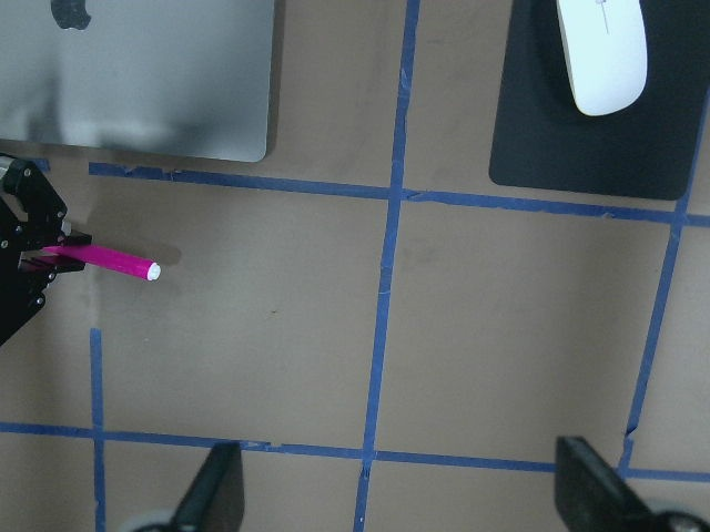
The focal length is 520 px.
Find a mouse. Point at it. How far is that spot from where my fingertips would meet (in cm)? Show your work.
Where the fingertips would meet: pixel (395, 451), depth: about 16.0 cm
Mouse: pixel (601, 50), depth: about 37.8 cm
Ahead = object depth - fingertip depth = 37.8 - 16.0 = 21.8 cm
Right of the fingertips: about 16.8 cm
Down from the fingertips: about -21.6 cm
Straight-line distance = sqrt(ahead^2 + right^2 + down^2) = sqrt(21.8^2 + 16.8^2 + (-21.6)^2) = 35.0 cm
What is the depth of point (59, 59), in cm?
39.2
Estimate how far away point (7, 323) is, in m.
0.334
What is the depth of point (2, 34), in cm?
38.7
